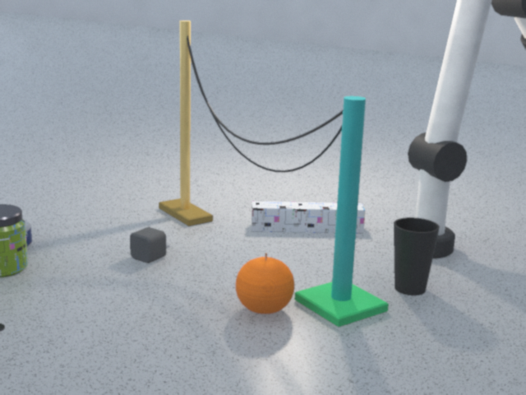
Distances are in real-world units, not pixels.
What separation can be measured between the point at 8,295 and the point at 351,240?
1.607 feet

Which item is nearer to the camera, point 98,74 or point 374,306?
point 374,306

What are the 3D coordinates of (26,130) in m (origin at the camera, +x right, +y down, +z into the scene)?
(-0.632, -0.179, 2.037)

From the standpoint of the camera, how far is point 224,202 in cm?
150.7

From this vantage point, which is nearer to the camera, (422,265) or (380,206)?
(422,265)

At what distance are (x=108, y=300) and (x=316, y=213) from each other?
1.418 ft

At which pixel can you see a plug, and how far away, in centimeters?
(148,244), 119.2 centimeters

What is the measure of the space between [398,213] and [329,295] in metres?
0.443

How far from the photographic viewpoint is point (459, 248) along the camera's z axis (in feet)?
4.291

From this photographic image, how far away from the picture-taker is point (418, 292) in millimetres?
1122

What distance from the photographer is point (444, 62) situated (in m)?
1.209

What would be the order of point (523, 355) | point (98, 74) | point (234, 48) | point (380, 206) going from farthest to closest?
point (234, 48)
point (98, 74)
point (380, 206)
point (523, 355)

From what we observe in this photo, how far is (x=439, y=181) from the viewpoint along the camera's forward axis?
1236 millimetres

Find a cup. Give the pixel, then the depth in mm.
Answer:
[413, 253], 1095 mm

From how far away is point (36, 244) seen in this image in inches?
49.85

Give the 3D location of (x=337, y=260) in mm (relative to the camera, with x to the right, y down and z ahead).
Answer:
(102, 87, 1048)

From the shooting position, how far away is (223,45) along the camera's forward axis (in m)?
3.966

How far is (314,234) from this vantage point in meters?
1.351

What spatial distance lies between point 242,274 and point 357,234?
388mm
